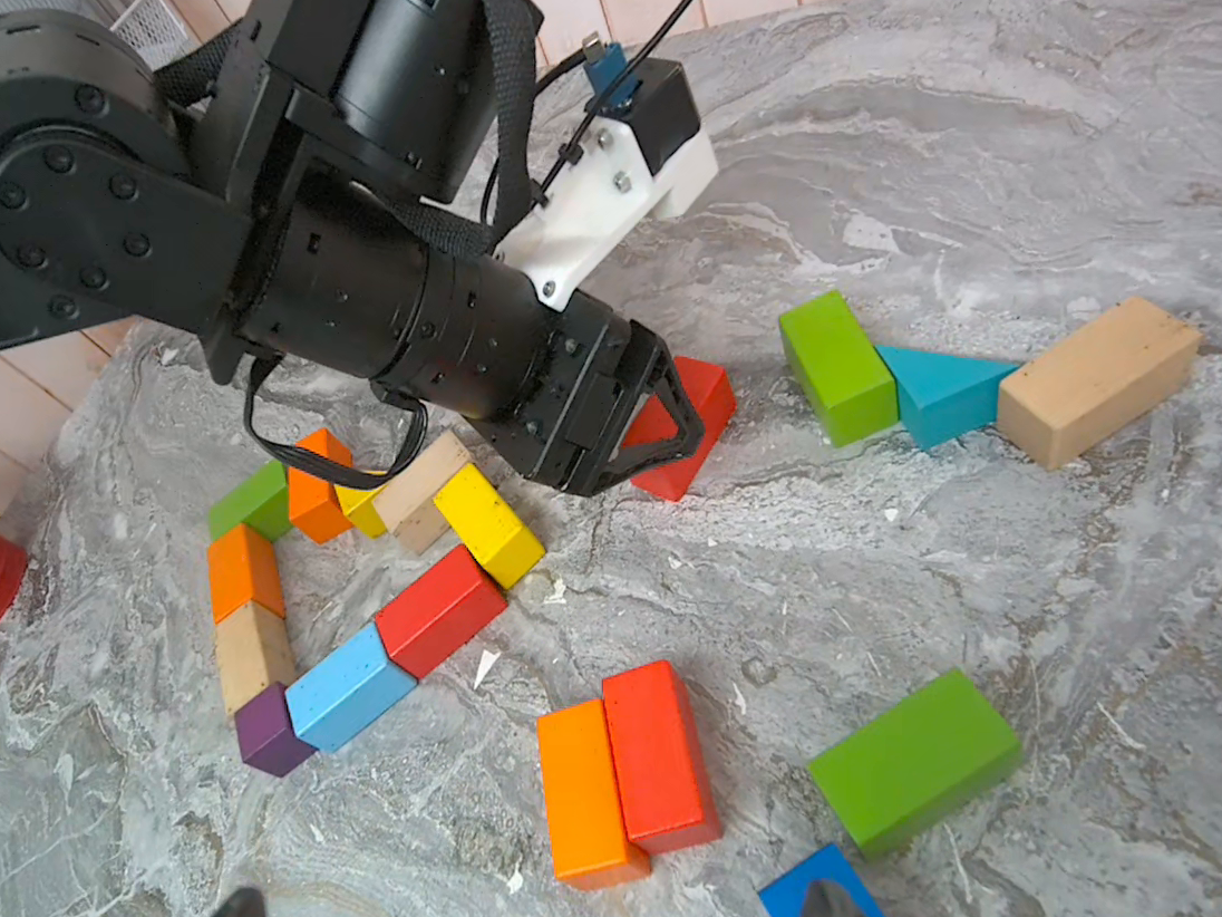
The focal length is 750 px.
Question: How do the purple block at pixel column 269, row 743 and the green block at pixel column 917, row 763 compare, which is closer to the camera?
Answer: the green block

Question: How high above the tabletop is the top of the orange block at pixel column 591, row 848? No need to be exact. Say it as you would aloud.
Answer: three centimetres

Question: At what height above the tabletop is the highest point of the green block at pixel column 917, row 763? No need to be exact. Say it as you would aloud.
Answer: three centimetres

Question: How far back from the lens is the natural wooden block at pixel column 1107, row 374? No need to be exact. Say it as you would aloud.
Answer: twenty-eight centimetres

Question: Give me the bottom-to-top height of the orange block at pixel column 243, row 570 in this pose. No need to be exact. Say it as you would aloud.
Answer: three centimetres

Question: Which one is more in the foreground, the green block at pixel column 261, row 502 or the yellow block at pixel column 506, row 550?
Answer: the yellow block

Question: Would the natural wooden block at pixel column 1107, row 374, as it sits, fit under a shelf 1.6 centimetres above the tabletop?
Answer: no

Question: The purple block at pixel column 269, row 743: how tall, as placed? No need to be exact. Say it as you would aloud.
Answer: three centimetres

